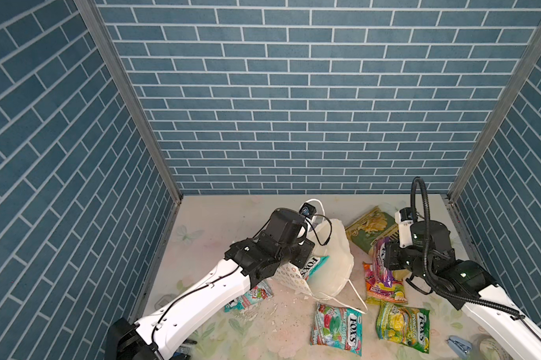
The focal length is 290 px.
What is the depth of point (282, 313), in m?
0.909
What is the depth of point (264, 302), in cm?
92.9
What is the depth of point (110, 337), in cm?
42.0
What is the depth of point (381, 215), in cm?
108.6
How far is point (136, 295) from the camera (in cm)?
98.3
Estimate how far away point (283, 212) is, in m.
0.587
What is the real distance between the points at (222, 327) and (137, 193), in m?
0.536
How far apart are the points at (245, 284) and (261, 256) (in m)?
0.059
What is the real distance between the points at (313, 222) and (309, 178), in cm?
55.1
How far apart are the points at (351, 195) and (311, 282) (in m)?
0.505
